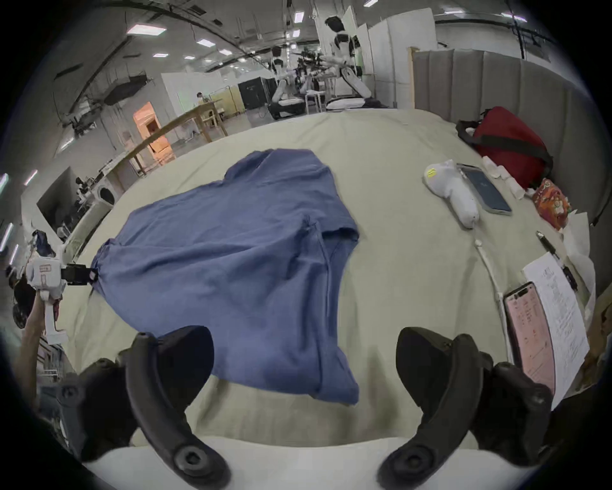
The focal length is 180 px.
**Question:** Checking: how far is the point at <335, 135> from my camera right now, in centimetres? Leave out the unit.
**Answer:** 44.4

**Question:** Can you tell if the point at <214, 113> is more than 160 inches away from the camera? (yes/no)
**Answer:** No

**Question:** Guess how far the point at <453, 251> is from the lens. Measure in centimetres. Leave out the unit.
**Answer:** 16.0

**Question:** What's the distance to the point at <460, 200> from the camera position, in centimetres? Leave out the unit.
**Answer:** 18.2

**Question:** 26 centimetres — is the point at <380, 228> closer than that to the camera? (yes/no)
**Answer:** Yes

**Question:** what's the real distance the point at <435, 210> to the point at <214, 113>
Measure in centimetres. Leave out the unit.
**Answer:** 248.8

